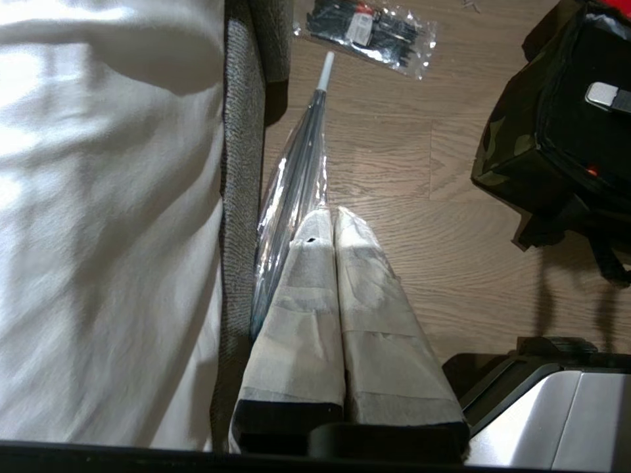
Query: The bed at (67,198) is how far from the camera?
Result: about 138 mm
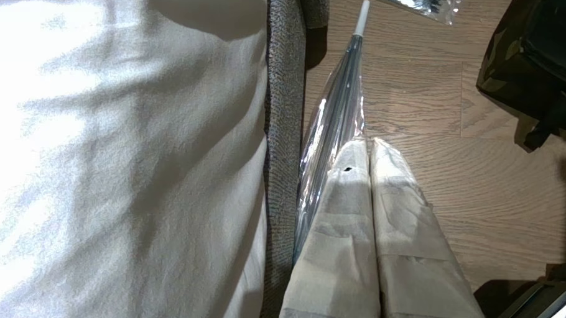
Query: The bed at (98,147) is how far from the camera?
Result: about 146 mm
